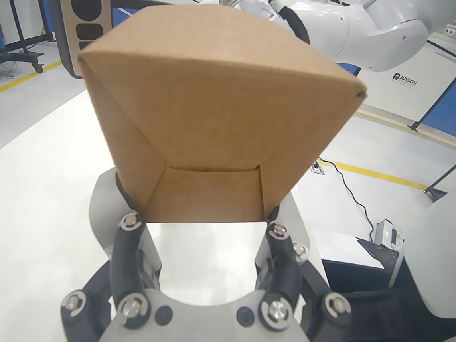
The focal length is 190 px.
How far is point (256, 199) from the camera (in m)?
0.10
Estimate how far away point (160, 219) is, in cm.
11.1
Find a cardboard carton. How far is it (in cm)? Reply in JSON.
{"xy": [216, 108], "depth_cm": 6.2}
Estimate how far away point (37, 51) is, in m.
2.26
